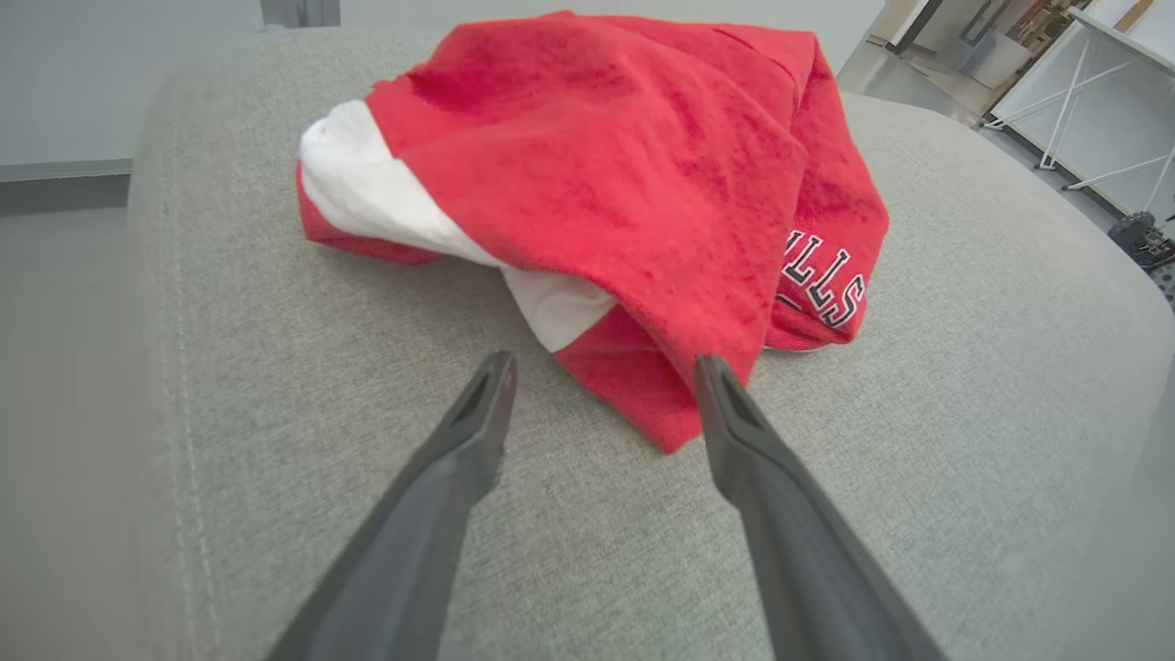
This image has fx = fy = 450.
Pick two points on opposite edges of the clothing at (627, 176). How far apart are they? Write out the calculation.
True span ≈ 19.9 cm
Opposite edges: (431, 58), (862, 317)
Span in the image = √((862 - 431)² + (317 - 58)²) = 503 px
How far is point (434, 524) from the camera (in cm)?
6.8
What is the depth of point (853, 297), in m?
0.19
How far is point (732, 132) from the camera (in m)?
0.15
